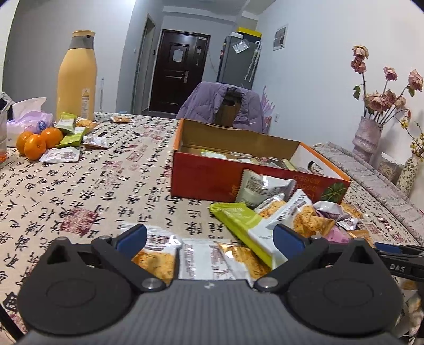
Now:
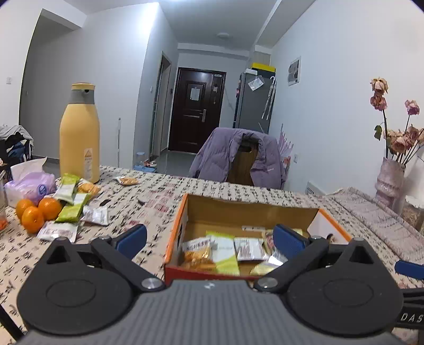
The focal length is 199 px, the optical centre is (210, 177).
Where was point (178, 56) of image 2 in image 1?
[162, 18]
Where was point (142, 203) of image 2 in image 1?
[138, 134]
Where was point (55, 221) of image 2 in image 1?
[57, 147]
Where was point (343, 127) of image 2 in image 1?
[324, 90]
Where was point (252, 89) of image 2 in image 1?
[237, 51]
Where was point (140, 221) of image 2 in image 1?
[138, 145]
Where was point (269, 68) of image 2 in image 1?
[254, 33]
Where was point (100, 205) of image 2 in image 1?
[98, 136]
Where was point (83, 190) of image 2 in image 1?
[81, 125]
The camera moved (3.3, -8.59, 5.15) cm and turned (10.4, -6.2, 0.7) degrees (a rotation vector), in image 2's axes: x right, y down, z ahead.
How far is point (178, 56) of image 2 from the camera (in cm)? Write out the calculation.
Same point in image 1: (162, 18)
Lens distortion: too large to triangulate
Depth ≈ 409.2 cm
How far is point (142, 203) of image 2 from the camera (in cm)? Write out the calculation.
Same point in image 1: (138, 134)
Lens distortion: too large to triangulate
Depth ≈ 48.1 cm
